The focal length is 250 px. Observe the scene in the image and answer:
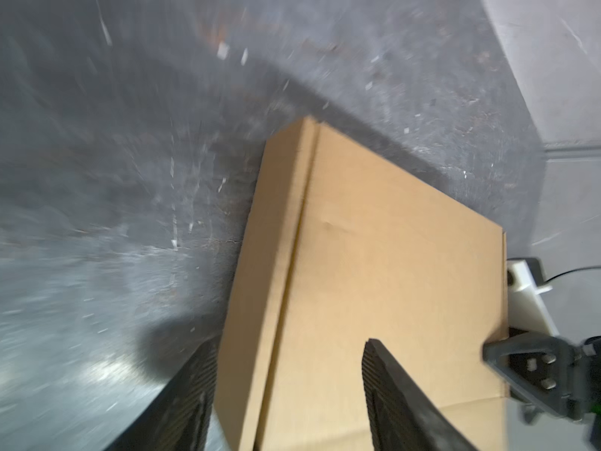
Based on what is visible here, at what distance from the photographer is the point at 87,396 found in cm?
13.2

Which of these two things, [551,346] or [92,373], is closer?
[92,373]

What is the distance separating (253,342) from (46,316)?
10.0 centimetres

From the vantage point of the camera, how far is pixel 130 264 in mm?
136

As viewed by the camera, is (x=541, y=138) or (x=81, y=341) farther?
(x=541, y=138)

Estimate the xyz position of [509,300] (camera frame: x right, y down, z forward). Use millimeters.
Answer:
(242, 81, 307)

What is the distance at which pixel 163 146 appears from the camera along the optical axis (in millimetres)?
138

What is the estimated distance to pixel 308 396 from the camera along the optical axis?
0.135 meters

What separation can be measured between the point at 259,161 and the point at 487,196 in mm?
443

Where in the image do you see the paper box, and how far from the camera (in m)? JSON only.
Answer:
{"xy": [378, 253], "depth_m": 0.167}

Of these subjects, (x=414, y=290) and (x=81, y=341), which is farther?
(x=414, y=290)

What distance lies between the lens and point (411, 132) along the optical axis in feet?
0.932

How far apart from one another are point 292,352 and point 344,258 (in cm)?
5.5

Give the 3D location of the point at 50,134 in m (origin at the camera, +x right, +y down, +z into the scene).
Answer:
(-0.115, -0.039, 0.109)

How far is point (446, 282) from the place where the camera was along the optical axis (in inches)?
8.50

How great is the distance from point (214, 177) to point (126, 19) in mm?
85

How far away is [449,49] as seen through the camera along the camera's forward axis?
12.37 inches

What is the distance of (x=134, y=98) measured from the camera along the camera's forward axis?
0.416 feet
